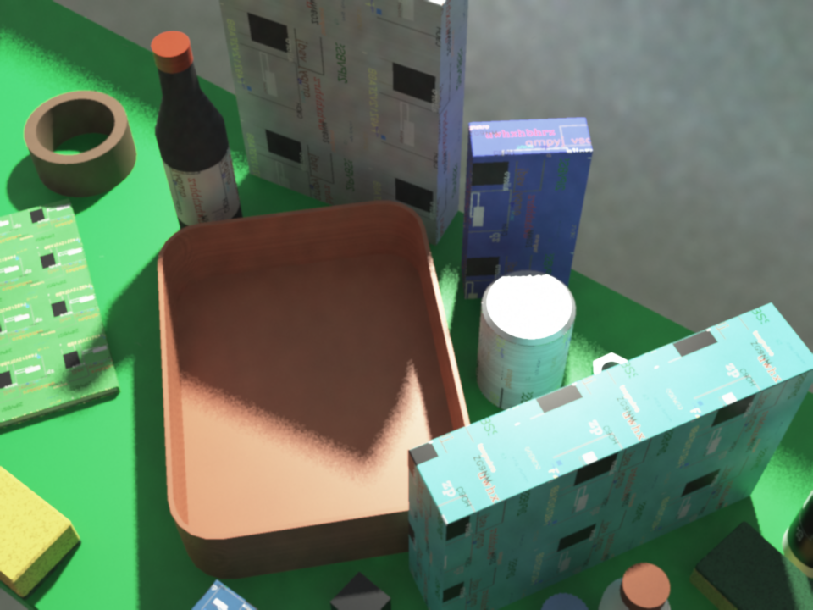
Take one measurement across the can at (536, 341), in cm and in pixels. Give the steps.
Physical size ≈ 7.1 cm
Edge pixels: (480, 336), (569, 344)
Apparent size = √((569 - 480)² + (344 - 336)²) = 89 px
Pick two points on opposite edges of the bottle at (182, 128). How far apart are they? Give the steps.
Physical size ≈ 5.8 cm
Edge pixels: (155, 134), (223, 120)
Apparent size = √((223 - 155)² + (134 - 120)²) = 69 px
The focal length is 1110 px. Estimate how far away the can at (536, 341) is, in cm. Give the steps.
Distance = focal length × physical size / apparent size = 1110 × 7.1 / 89 = 88.6 cm
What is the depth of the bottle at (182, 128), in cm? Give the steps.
Distance = focal length × physical size / apparent size = 1110 × 5.8 / 69 = 93.3 cm
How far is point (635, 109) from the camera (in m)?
1.133
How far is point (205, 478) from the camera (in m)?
0.908
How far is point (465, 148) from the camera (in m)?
1.342
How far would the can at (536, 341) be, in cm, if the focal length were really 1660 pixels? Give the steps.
Distance = focal length × physical size / apparent size = 1660 × 7.1 / 89 = 132.4 cm
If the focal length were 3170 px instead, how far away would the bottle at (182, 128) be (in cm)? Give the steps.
Distance = focal length × physical size / apparent size = 3170 × 5.8 / 69 = 266.5 cm
